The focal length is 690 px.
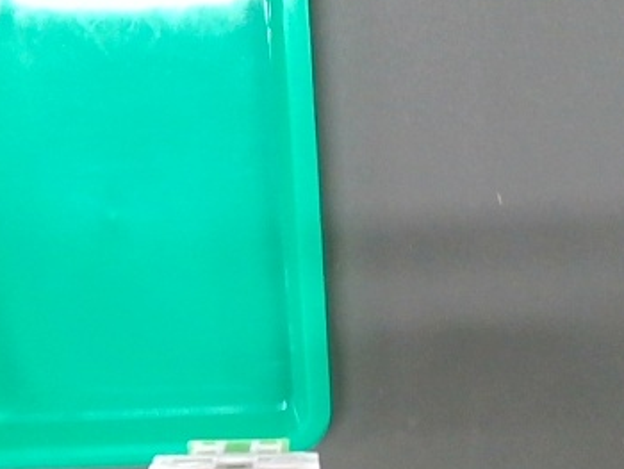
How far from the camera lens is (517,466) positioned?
0.478 meters

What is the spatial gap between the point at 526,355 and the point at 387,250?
11.9cm

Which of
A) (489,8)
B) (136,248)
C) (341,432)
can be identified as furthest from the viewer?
(341,432)

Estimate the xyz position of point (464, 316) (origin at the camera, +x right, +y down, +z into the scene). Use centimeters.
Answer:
(9.9, 5.4, 45.3)

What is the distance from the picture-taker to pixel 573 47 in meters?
0.416

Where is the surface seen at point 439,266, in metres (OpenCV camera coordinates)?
(0.081, 0.021, 0.445)

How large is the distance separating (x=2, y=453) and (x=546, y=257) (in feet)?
1.252

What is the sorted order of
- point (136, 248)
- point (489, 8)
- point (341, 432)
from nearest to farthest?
point (489, 8), point (136, 248), point (341, 432)

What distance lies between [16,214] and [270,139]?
0.169 m

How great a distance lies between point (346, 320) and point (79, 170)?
195mm

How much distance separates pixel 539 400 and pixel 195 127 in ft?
0.950

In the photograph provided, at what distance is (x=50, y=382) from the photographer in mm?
461

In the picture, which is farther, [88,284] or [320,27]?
[88,284]

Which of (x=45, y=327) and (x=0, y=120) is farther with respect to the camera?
(x=45, y=327)

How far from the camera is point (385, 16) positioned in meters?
0.412

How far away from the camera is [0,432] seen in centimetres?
45.7

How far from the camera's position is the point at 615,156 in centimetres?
43.0

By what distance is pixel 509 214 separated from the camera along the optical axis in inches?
17.25

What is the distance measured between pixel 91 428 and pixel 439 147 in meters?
0.296

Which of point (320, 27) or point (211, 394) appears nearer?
point (320, 27)

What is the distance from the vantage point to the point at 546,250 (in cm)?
44.3

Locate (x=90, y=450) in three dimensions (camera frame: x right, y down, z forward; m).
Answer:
(-0.150, 0.145, 0.449)

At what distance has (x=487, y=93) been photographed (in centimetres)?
42.2
